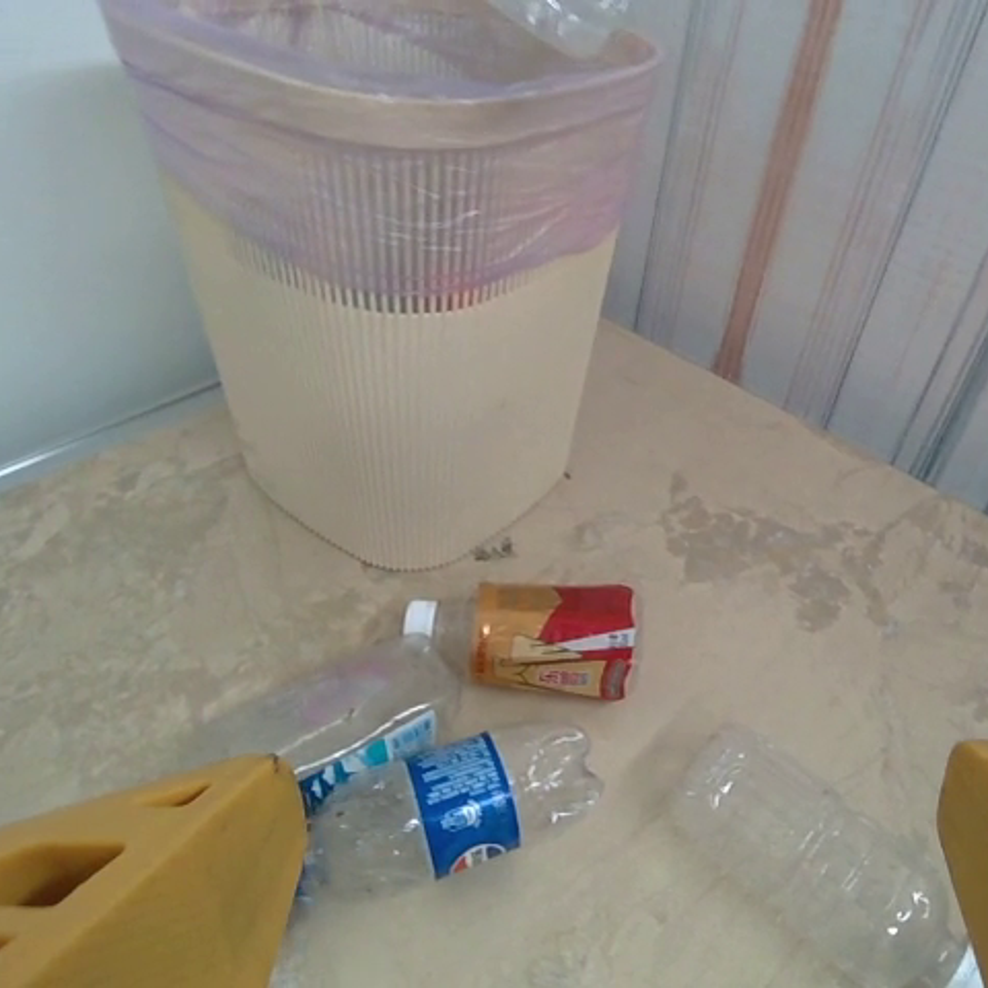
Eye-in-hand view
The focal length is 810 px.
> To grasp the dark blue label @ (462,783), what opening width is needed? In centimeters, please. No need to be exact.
4
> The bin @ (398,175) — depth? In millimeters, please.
333
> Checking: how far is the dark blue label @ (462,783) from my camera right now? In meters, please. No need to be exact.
0.36
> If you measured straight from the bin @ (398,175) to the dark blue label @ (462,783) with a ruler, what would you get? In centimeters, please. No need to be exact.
27
